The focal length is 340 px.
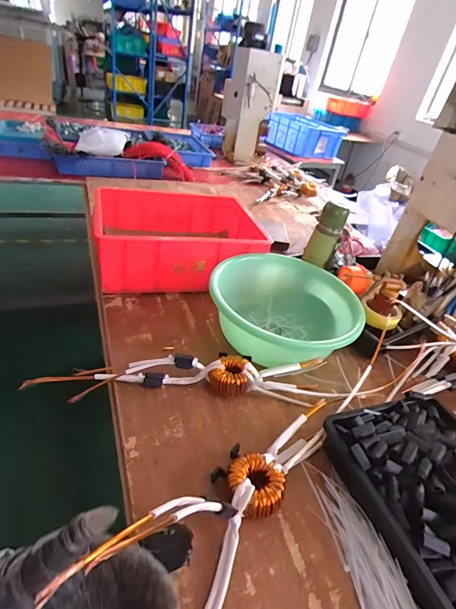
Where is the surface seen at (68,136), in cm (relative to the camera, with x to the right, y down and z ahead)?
(-64.8, -68.4, 140.1)

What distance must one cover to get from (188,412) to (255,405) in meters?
0.118

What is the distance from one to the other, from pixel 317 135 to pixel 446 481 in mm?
2218

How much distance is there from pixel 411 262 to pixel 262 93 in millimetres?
1129

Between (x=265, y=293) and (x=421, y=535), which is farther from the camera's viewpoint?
(x=265, y=293)

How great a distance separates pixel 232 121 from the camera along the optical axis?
1794 mm

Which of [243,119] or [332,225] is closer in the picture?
[332,225]

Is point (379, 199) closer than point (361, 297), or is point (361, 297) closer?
point (361, 297)

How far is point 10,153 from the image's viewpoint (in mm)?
1241

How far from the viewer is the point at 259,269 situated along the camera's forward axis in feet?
2.662

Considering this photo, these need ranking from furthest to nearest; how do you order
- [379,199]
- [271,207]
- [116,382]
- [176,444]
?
[271,207], [379,199], [116,382], [176,444]

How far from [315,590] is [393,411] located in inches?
11.17

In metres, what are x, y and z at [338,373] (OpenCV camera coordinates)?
(0.230, 0.144, 0.716)

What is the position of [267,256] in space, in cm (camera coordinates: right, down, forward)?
(9.3, -11.3, 81.1)

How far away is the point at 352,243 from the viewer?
1049 millimetres

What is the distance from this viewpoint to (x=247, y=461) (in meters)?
0.475

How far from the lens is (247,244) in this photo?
784mm

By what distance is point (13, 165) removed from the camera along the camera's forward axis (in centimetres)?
120.9

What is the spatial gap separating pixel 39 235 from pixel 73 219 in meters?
0.258

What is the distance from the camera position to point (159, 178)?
143.1cm

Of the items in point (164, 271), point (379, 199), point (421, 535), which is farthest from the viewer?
point (379, 199)

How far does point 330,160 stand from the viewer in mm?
2361

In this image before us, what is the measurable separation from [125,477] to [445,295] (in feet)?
2.564
